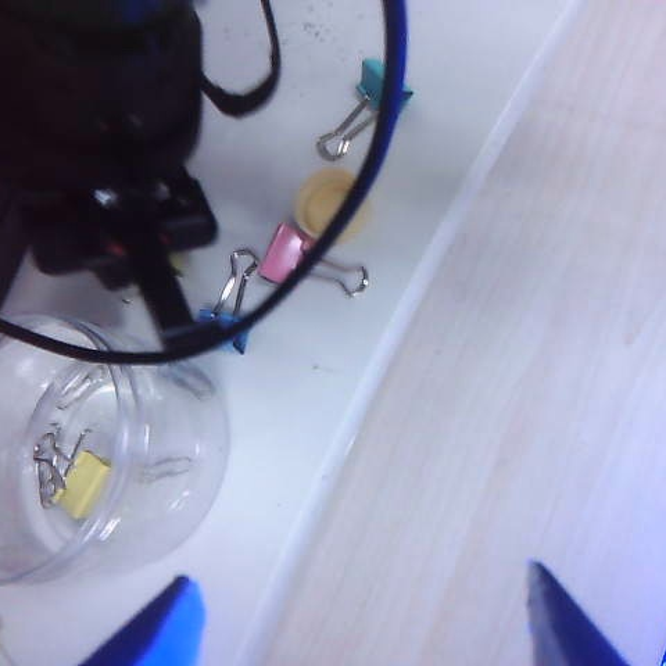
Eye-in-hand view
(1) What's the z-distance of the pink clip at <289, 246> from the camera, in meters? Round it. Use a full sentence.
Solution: In this image, the depth of the pink clip at <289, 246> is roughly 0.29 meters.
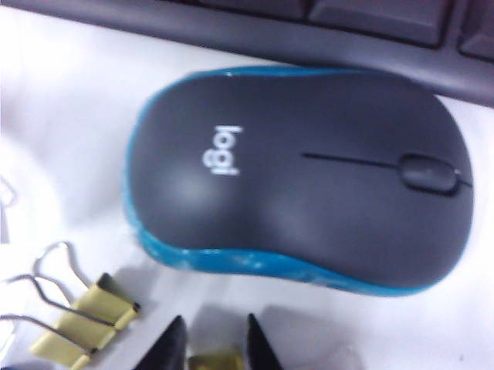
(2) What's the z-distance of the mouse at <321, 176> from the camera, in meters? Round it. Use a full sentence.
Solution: In this image, the depth of the mouse at <321, 176> is roughly 0.08 meters.
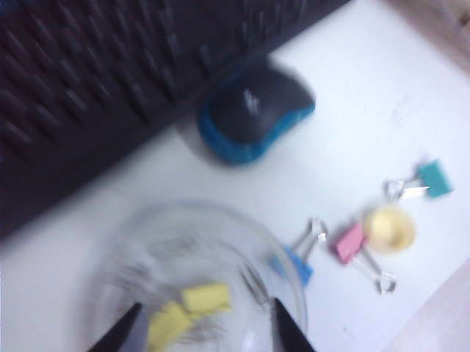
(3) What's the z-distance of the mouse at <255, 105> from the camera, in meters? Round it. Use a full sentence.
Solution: In this image, the depth of the mouse at <255, 105> is roughly 0.21 meters.
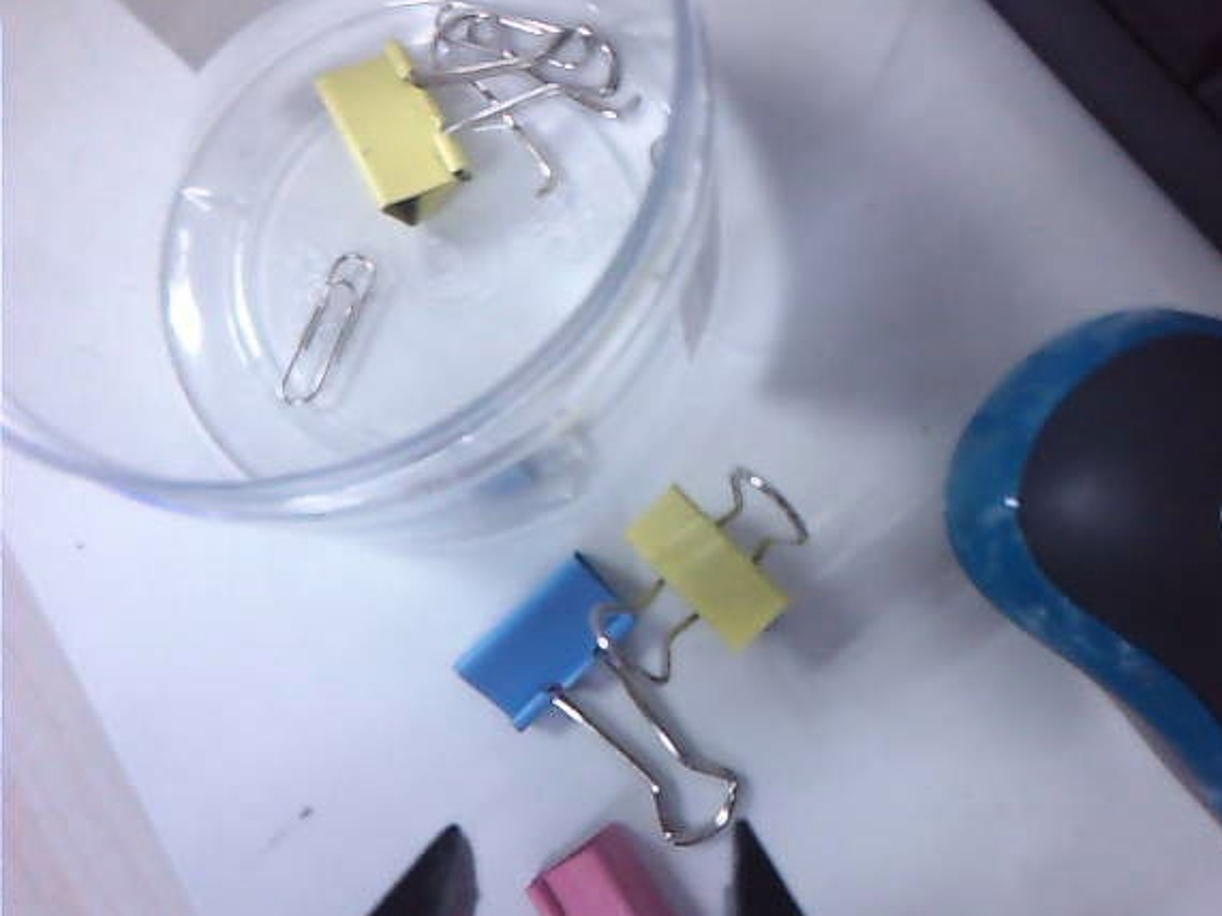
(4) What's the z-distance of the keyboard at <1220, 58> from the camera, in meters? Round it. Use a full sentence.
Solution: In this image, the depth of the keyboard at <1220, 58> is roughly 0.15 meters.
